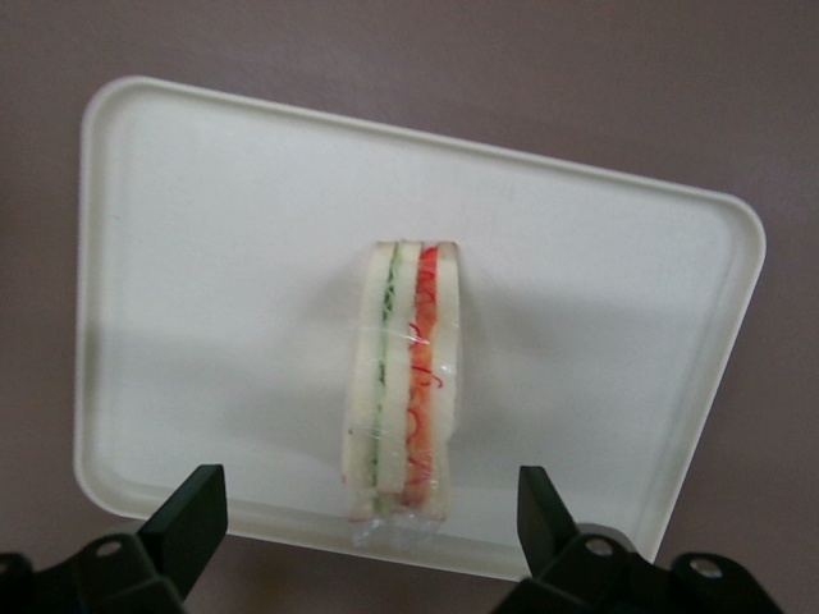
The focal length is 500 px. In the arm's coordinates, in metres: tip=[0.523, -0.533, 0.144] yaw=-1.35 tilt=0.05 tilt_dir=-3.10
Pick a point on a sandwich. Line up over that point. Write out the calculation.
Sandwich: pixel (403, 379)
Spot straight below the gripper: (388, 389)
Error right in the picture ≈ 0.007 m
Error up in the picture ≈ 0.005 m
Picture right, in the arm's axes = (cos(yaw), sin(yaw)) = (cos(-1.35), sin(-1.35)) = (0.219, -0.976)
Picture up, in the arm's axes = (-sin(yaw), cos(yaw)) = (0.976, 0.219)
Move = error right × picture right + error up × picture up = 0.007 × (0.219, -0.976) + 0.005 × (0.976, 0.219) = (0.006, -0.006) m
Target = tip + move = (0.523, -0.533) + (0.006, -0.006) = (0.529, -0.539) m
Length of the move = √(0.006² + (-0.006)²) = 0.008 m
Lined up before the move (within 0.02 m)? 0.008 < 0.02, so yes
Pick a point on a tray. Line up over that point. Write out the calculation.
Tray: pixel (192, 256)
Spot straight below the gripper: (388, 389)
Error right in the picture ≈ -0.117 m
Error up in the picture ≈ 0.057 m
Picture right, in the arm's axes = (cos(yaw), sin(yaw)) = (cos(-1.35), sin(-1.35)) = (0.219, -0.976)
Picture up, in the arm's axes = (-sin(yaw), cos(yaw)) = (0.976, 0.219)
Move = error right × picture right + error up × picture up = -0.117 × (0.219, -0.976) + 0.057 × (0.976, 0.219) = (0.030, 0.127) m
Target = tip + move = (0.523, -0.533) + (0.030, 0.127) = (0.553, -0.406) m
Length of the move = √(0.030² + 0.127²) = 0.130 m
Lined up before the move (within 0.02 m)? 0.130 ≥ 0.02, so no
